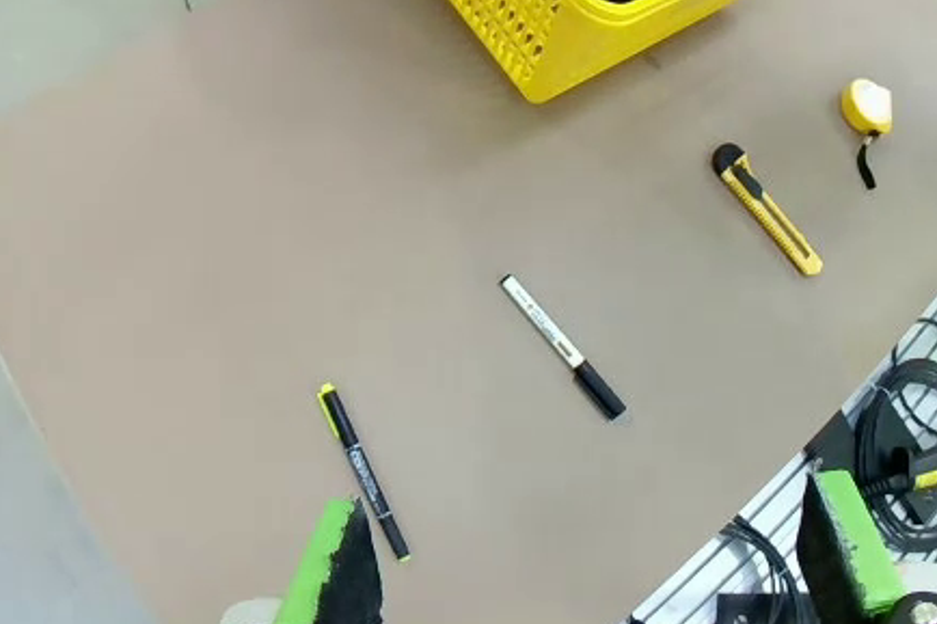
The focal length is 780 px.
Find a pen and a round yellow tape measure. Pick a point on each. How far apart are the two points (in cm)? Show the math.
Pen: pixel (586, 374), depth ≈ 58.8 cm
Round yellow tape measure: pixel (868, 109), depth ≈ 75.5 cm
Difference in the image plane ≈ 39.7 cm
Depth difference = 75.5 − 58.8 = 16.7 cm
Total distance = √(difference in the image plane² + depth difference²) = √(39.7² + 16.7²) = 43.1 cm
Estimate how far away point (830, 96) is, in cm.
77.4
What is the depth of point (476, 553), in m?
0.530
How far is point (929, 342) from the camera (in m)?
0.900
